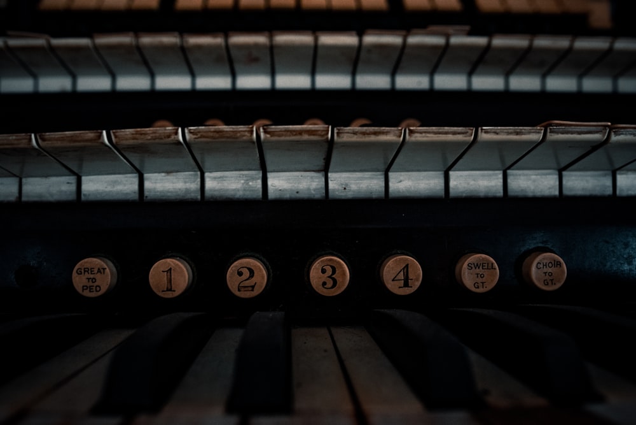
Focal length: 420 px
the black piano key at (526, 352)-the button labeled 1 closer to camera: black piano key
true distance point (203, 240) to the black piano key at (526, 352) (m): 0.111
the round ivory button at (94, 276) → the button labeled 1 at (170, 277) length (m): 0.028
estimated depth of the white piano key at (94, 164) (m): 0.144
